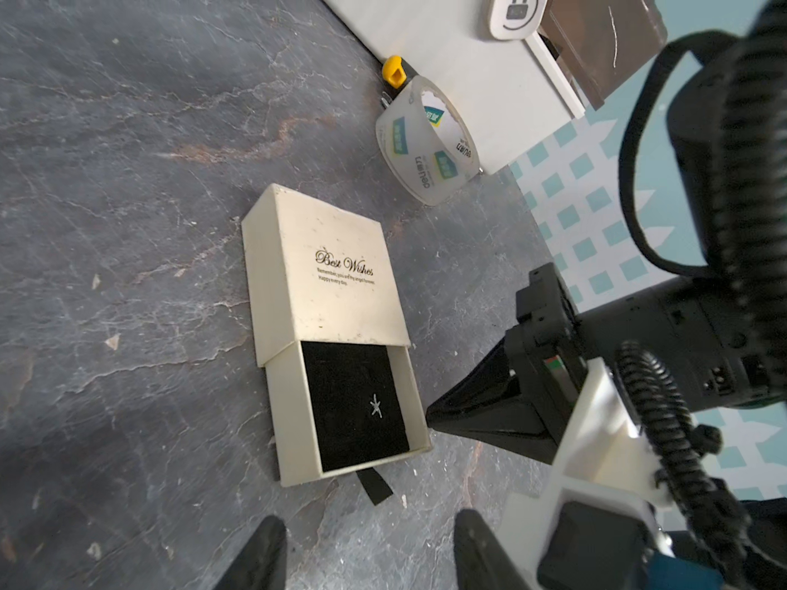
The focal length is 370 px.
To aim the arm at the box at (320, 272), jog it 2.4 cm to the left and 2.6 cm up.
Ignoring sideways offset, the box at (320, 272) is ahead of the fingertips along the approach axis by 11.4 cm.
